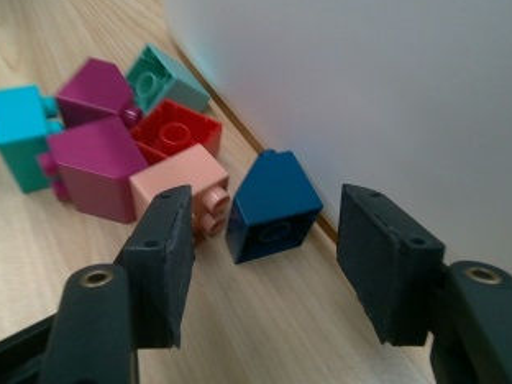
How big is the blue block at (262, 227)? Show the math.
Actual size ~ 4.6 cm
Endpoints: (243, 261), (299, 165)
Size in the image = sqrt((299 - 243)**2 + (261 - 165)**2) = 111 px
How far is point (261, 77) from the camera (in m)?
0.153
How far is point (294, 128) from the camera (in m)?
0.147
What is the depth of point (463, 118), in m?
0.088
